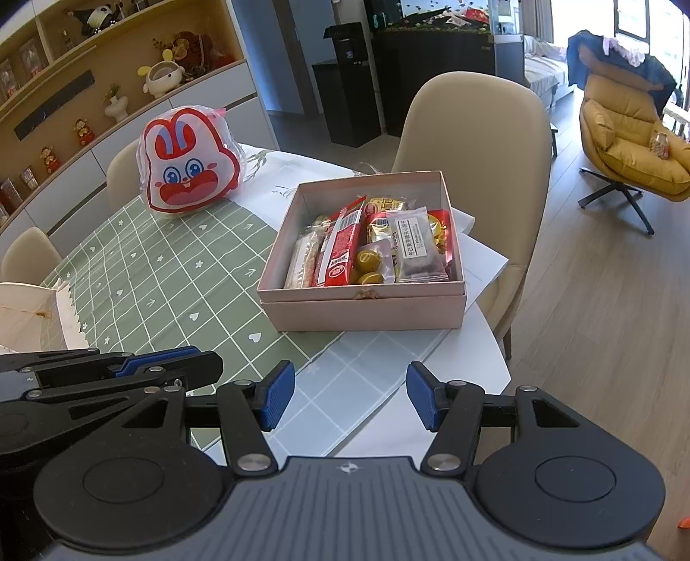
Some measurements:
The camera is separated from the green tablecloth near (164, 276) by 467 mm.
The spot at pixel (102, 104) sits 1025 mm from the camera.
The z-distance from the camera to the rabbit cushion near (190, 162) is 509 mm.
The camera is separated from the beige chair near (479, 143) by 612 mm.
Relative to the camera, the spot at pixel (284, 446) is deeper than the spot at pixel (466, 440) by 204 mm.
